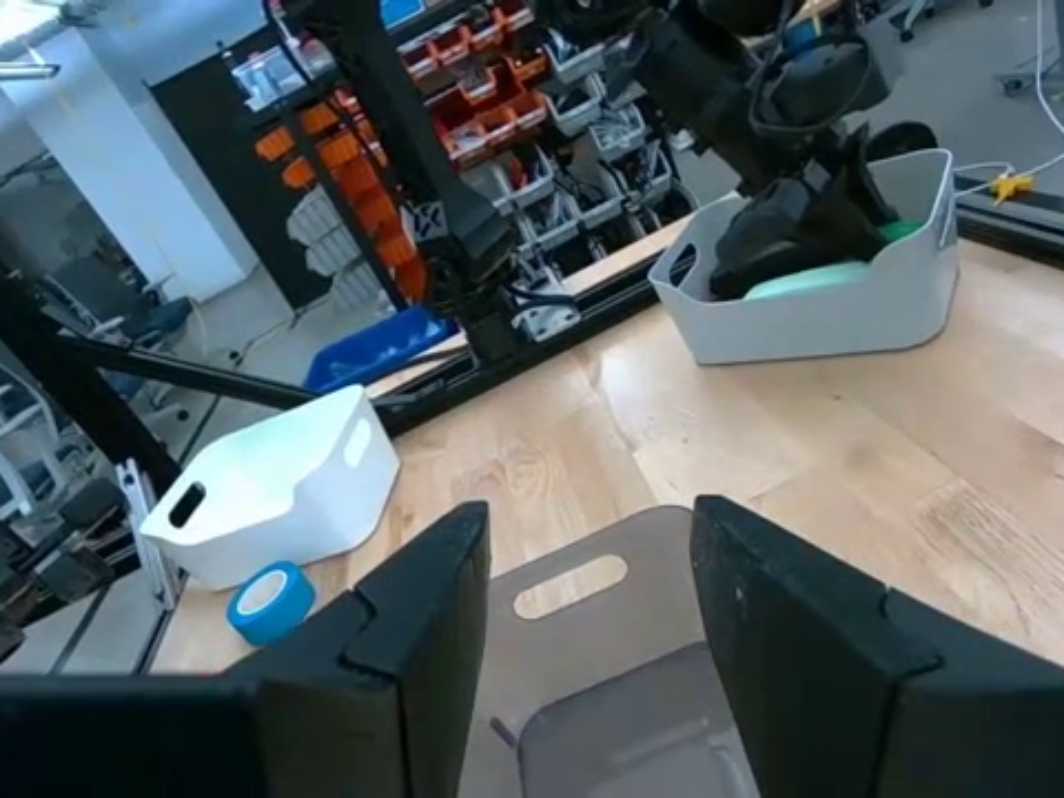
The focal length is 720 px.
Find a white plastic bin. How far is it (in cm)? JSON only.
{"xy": [287, 510], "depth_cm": 56.0}
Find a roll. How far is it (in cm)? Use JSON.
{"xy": [273, 601], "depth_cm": 52.2}
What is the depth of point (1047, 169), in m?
2.25
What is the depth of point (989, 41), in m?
3.38
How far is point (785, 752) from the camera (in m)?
0.08
